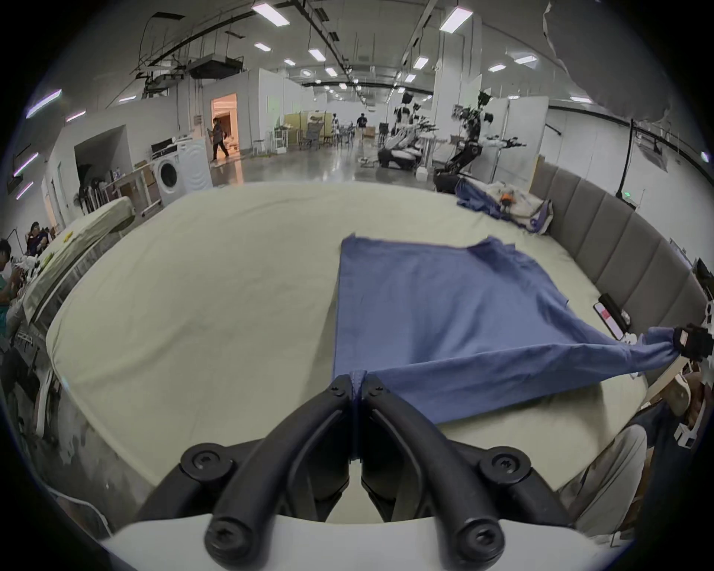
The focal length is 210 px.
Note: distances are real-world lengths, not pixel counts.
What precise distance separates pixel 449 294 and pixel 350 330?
0.202 m

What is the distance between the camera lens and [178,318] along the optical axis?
283 mm

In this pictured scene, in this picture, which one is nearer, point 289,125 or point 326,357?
point 326,357

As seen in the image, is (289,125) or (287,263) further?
(289,125)

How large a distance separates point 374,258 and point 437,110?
20.196 feet

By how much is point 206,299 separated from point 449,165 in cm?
282.3

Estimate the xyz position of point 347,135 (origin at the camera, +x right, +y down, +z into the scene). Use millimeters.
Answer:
(-327, -4831, 5649)

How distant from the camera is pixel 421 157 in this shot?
3881mm

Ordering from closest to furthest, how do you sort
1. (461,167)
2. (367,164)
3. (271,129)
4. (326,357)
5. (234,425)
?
(234,425), (326,357), (461,167), (367,164), (271,129)

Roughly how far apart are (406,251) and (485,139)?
7.925ft

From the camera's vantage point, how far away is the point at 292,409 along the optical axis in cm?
21.0

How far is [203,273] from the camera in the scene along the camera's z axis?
377mm

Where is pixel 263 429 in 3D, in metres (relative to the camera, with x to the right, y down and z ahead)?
(-0.105, 0.160, 0.186)

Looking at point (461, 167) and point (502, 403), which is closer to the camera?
point (502, 403)

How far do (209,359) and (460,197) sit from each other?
1123 millimetres

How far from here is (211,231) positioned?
52.3 cm

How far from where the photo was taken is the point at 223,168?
3.850 metres

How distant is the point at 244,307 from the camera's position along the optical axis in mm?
320

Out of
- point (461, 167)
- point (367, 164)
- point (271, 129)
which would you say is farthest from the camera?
point (271, 129)

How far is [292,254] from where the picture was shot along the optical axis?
0.442m

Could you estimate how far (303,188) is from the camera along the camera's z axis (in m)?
0.832

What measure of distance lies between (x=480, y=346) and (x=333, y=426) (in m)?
0.296

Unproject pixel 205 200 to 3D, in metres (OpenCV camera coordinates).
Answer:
(-0.692, -0.392, 0.752)
